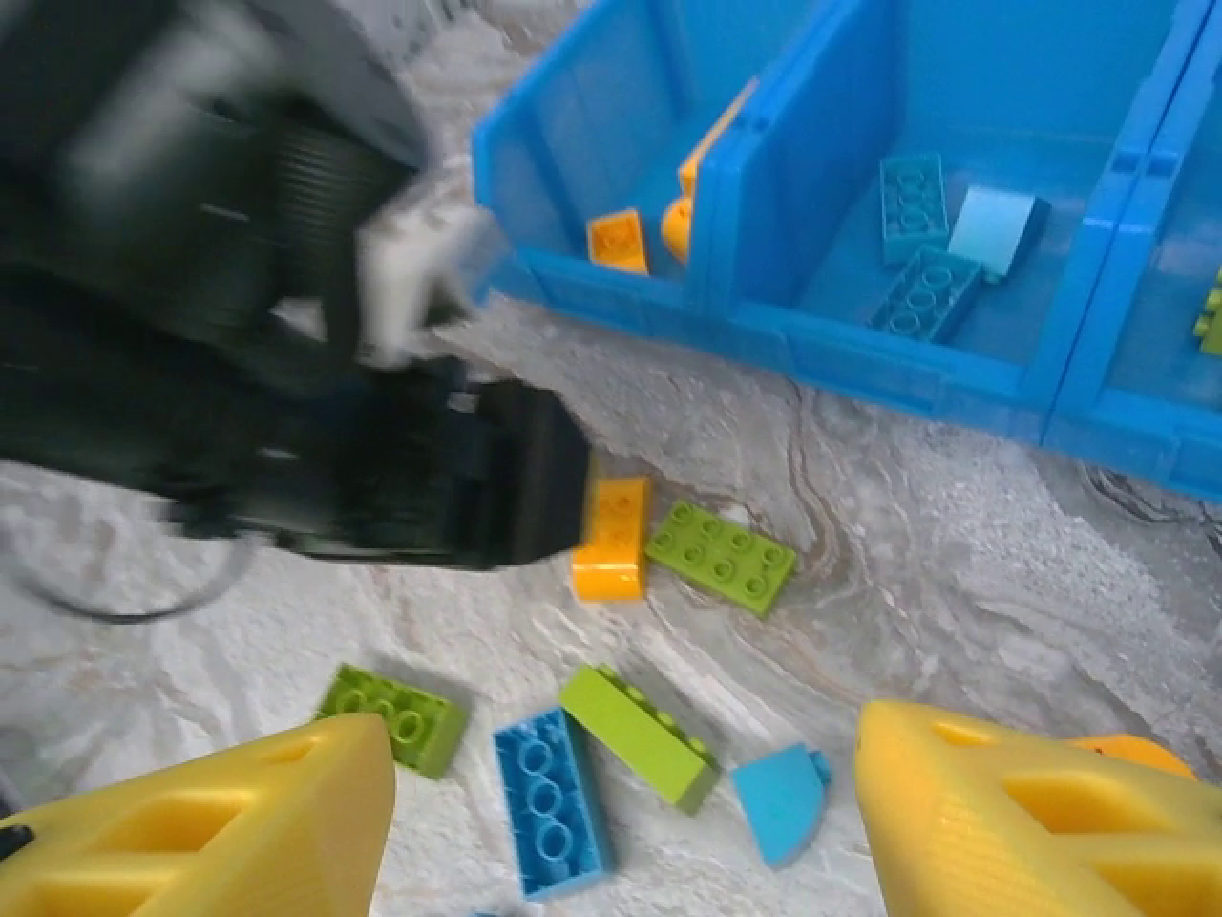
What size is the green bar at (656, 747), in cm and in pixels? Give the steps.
Physical span ≈ 6.6 cm
Edges: (576, 677), (707, 791)
Span in pixels = sqrt((707 - 576)^2 + (791 - 677)^2) = 174 px
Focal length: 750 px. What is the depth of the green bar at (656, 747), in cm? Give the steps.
Depth = focal length * physical span / span in pixels = 750 * 6.6 / 174 = 28.4 cm
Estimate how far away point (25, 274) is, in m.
0.143
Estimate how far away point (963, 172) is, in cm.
42.7
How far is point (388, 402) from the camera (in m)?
0.225
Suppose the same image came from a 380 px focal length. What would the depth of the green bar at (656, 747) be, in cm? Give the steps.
Depth = focal length * physical span / span in pixels = 380 * 6.6 / 174 = 14.4 cm
